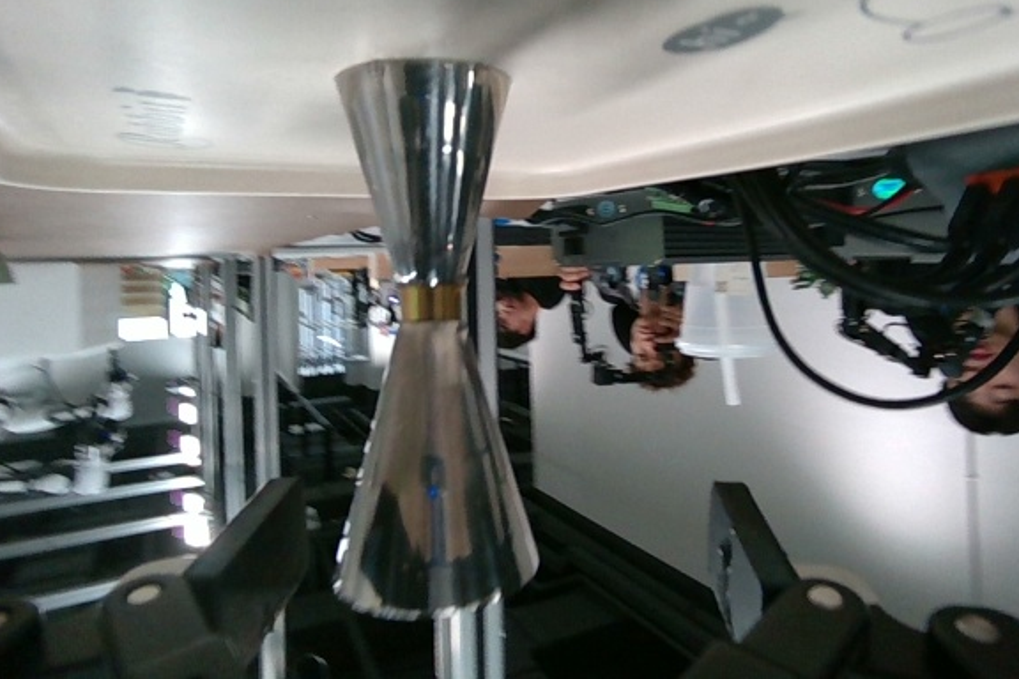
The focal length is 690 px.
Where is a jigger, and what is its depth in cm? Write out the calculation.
Pixel: (441, 541)
Opposite edges: (435, 618), (437, 61)
Size in the image = √((437 - 435)² + (618 - 61)²) = 557 px
True size ≈ 11.2 cm
Depth = focal length · true size / size in the image = 690 · 11.2 / 557 = 13.9 cm
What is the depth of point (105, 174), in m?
0.247
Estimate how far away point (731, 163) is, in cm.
23.6
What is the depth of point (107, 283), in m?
2.289
